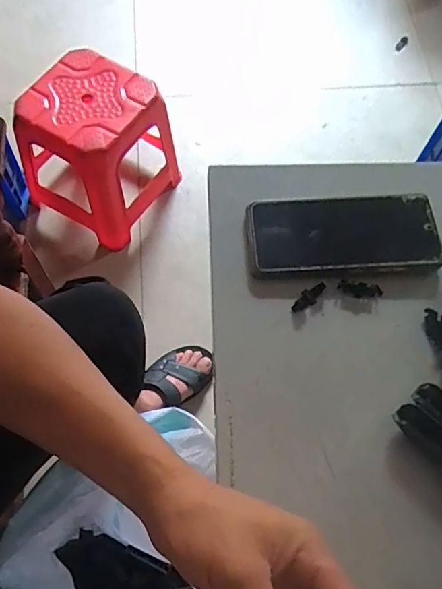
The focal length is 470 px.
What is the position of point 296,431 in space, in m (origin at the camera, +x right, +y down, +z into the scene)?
(0.059, 0.108, 0.361)

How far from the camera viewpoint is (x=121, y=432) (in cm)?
28.9

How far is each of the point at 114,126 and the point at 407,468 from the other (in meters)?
0.794

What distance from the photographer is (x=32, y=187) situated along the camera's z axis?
1011mm

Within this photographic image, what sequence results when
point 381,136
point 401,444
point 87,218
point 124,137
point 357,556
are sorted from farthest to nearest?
point 381,136 > point 87,218 > point 124,137 > point 401,444 > point 357,556

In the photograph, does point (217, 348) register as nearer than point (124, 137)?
Yes

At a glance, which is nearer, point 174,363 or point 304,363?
point 304,363

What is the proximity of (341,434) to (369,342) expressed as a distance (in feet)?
0.274

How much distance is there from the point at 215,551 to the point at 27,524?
281 mm

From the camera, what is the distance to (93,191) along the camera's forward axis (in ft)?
3.190

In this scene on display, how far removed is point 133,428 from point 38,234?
2.865 feet

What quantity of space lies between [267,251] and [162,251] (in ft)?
2.222

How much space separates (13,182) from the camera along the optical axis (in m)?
1.021

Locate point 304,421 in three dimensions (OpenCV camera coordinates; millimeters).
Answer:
(66, 101, 366)

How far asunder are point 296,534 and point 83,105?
877 millimetres

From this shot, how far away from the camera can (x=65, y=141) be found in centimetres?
86.9

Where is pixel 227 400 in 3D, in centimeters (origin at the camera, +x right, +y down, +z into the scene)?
(0.5, 8.5, 36.4)

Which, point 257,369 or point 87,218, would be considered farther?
point 87,218

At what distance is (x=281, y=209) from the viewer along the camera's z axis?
1.446 feet

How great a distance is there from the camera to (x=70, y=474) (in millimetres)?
478

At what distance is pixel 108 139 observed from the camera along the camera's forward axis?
2.873 ft

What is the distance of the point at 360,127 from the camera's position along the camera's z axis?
1269mm

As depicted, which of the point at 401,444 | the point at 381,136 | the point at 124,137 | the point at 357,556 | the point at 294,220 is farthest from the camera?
the point at 381,136
